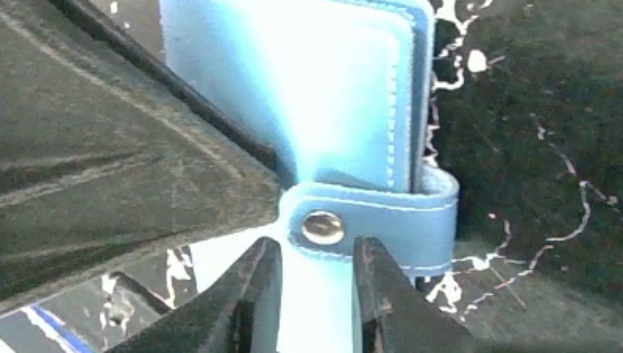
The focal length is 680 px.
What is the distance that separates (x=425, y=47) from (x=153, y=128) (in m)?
0.059

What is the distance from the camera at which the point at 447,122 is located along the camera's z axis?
0.507 feet

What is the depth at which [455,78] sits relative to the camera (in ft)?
0.488

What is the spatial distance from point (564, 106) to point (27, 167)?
0.106 meters

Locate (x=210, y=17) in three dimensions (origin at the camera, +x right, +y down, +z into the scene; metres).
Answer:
(-0.024, -0.037, 0.161)

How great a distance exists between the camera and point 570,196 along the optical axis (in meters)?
0.143

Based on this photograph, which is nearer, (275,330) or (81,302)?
(275,330)

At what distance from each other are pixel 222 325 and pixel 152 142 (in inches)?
2.12

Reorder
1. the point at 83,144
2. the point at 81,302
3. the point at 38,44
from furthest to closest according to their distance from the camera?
the point at 81,302
the point at 83,144
the point at 38,44

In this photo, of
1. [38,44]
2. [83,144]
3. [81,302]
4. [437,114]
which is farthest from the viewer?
[81,302]

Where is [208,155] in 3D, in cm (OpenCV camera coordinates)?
(-2.2, -0.4, 14.4)

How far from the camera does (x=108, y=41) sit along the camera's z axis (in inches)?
5.53

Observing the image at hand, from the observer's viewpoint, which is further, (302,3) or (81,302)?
(81,302)

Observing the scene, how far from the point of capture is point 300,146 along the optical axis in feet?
0.528

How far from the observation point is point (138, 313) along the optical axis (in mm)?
292

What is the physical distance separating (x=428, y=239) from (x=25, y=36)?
0.093m

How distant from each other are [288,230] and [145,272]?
0.394 feet

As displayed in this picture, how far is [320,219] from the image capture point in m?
0.163

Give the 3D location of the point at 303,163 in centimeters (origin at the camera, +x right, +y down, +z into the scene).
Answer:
(-0.2, -0.3, 16.2)

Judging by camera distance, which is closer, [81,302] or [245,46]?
[245,46]

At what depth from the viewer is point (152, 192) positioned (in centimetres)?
14.5

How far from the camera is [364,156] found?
0.153m

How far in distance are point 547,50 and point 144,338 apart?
0.094 m
